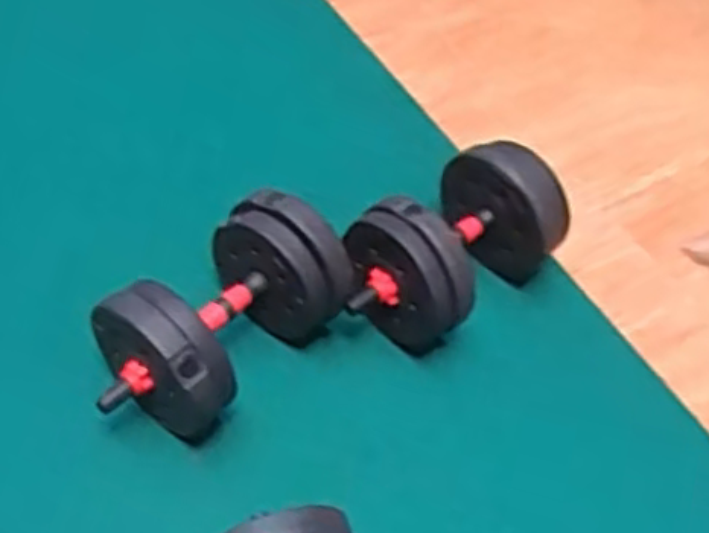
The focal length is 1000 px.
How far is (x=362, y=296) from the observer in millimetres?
1322

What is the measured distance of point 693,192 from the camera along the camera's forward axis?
5.285ft

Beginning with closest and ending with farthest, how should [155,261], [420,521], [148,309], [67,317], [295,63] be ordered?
1. [148,309]
2. [420,521]
3. [67,317]
4. [155,261]
5. [295,63]

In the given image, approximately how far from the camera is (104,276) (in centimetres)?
157.5

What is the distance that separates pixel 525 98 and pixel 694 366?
21.56 inches

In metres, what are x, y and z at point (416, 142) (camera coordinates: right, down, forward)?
(0.102, -0.206, 1.663)

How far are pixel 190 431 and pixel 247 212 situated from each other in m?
0.276

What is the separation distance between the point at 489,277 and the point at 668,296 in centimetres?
29.3

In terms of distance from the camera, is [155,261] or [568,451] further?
[155,261]

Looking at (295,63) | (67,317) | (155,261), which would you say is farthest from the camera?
(295,63)

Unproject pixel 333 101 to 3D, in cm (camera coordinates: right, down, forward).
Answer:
(-3.6, -29.2, 176.7)

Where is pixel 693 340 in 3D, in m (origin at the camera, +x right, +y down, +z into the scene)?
(0.488, 0.106, 1.449)

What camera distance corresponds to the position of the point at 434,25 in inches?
70.32

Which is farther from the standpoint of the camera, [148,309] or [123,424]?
[123,424]

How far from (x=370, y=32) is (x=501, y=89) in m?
0.254

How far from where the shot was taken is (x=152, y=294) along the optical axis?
3.718 feet

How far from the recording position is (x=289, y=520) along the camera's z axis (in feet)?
3.366

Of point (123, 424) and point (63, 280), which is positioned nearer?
point (123, 424)

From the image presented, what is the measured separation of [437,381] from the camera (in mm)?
1358

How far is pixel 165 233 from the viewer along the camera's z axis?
1708 millimetres

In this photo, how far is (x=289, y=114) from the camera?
1819mm

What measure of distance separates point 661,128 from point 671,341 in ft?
1.489

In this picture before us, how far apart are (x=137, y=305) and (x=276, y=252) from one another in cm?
19.6
